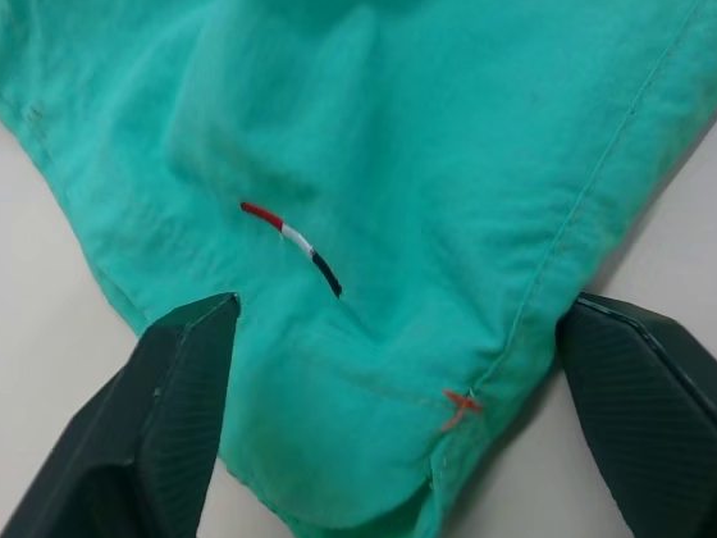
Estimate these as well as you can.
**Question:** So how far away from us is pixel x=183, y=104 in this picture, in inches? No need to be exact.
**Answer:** 5 inches

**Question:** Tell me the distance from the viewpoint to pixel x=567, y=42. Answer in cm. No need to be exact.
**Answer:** 9 centimeters

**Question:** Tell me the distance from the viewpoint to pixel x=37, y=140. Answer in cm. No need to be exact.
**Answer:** 17 centimeters

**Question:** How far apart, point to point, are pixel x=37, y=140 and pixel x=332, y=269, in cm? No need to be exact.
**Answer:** 13 centimeters

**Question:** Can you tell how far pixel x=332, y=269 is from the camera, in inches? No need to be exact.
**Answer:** 4 inches

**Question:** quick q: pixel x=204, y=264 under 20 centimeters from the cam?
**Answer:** Yes

